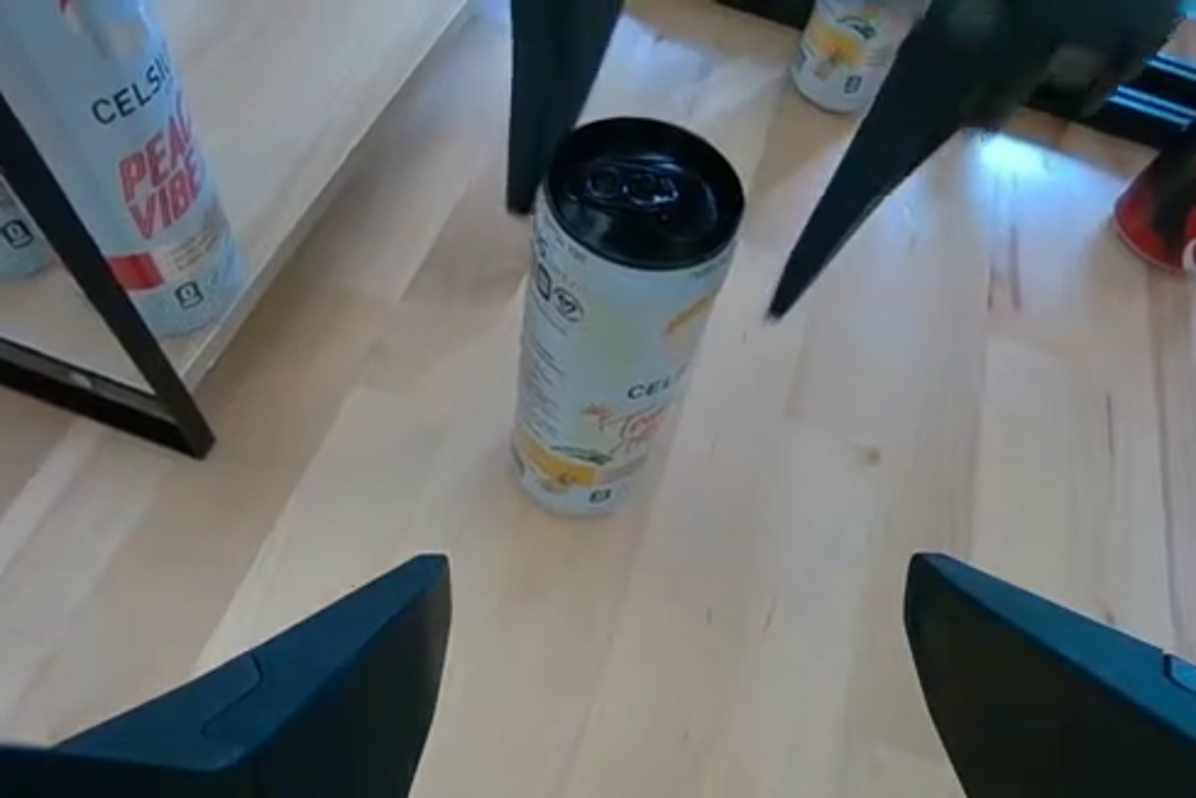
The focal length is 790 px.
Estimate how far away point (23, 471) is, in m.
0.307
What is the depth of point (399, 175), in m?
0.408
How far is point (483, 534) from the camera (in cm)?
32.2
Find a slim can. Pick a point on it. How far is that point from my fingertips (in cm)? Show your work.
Where the fingertips would meet: at (669, 587), depth ~ 11.0 cm
Slim can: at (627, 321), depth ~ 21.6 cm
Forward = object depth - fingertip depth = 21.6 - 11.0 = 10.6 cm
Right of the fingertips ~ -0.2 cm
Down from the fingertips ~ -5.4 cm
Distance = sqrt(forward**2 + right**2 + down**2) = sqrt(10.6**2 + (-0.2)**2 + (-5.4)**2) = 11.9 cm
